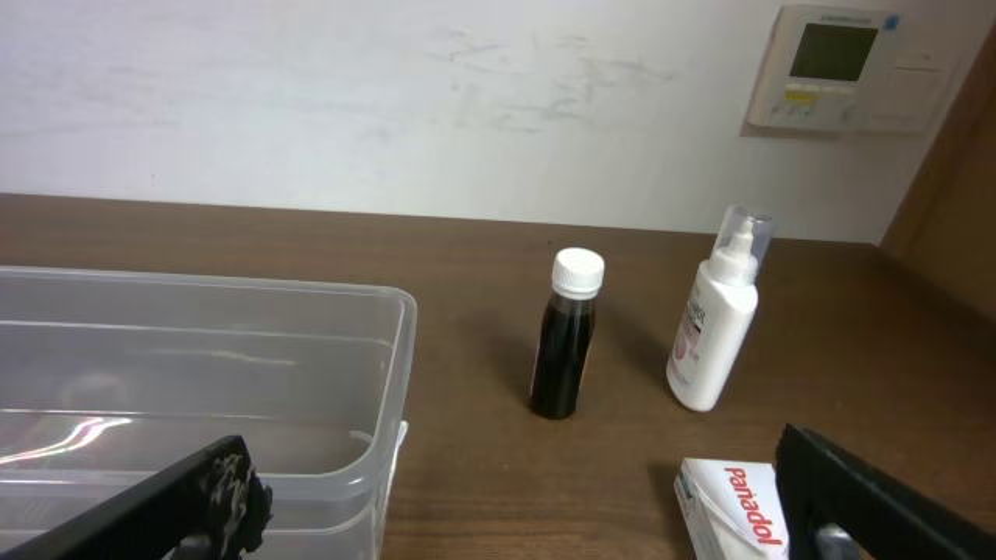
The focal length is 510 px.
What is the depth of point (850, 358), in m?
0.434
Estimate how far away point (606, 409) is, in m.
0.353
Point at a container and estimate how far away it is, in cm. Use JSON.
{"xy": [157, 363], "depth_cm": 29.3}
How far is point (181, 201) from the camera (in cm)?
59.5
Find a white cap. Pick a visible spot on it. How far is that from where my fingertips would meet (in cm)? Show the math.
Where the fingertips would meet: at (492, 463), depth ≈ 9.5 cm
White cap: at (579, 265), depth ≈ 30.1 cm
Forward = object depth − fingertip depth = 30.1 − 9.5 = 20.6 cm
Right of the fingertips ≈ 5.1 cm
Down from the fingertips ≈ -4.3 cm
Total distance = √(forward² + right² + down²) = √(20.6² + 5.1² + (-4.3)²) = 21.7 cm
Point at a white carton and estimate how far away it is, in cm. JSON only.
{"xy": [727, 490], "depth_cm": 26.5}
